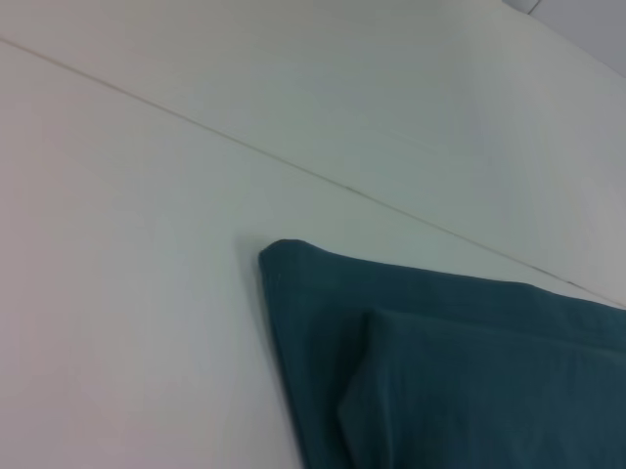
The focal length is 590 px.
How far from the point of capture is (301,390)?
0.22 meters

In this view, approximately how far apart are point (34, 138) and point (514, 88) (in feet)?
1.59

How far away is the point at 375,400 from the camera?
0.23 m

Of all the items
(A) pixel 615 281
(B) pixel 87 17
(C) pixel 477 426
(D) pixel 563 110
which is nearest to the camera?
(C) pixel 477 426

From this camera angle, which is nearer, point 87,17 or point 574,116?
point 87,17

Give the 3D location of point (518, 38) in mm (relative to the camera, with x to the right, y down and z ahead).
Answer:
(254, -239, 720)

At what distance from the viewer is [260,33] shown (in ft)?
1.27

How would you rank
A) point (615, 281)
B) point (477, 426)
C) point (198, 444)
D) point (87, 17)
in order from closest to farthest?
1. point (198, 444)
2. point (477, 426)
3. point (87, 17)
4. point (615, 281)

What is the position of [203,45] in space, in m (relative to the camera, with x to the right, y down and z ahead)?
(-0.058, -0.110, 0.341)

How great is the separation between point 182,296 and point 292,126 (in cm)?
14.8

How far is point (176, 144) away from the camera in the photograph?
0.28 m

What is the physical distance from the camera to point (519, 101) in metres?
0.57

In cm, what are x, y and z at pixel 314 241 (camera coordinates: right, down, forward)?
(0.4, 0.2, 28.1)

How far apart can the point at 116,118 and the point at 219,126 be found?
5.4 cm

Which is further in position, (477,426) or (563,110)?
(563,110)

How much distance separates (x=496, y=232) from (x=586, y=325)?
76mm

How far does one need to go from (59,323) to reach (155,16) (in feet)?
0.68

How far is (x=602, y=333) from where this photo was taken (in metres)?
0.36

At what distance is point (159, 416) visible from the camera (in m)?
0.19

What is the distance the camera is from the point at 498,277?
0.34 m

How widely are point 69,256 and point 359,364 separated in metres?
0.12

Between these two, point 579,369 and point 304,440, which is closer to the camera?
point 304,440

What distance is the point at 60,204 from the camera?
0.719 feet
